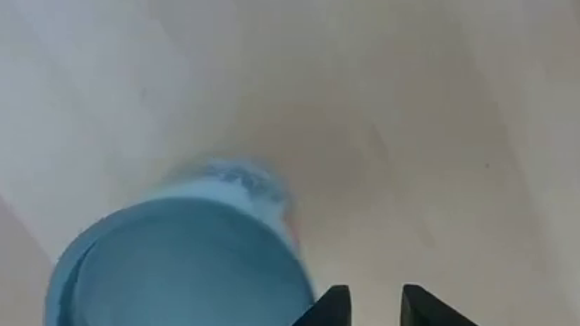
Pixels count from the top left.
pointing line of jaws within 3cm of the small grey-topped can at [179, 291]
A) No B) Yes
A

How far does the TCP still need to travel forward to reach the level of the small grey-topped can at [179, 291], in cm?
0.9cm

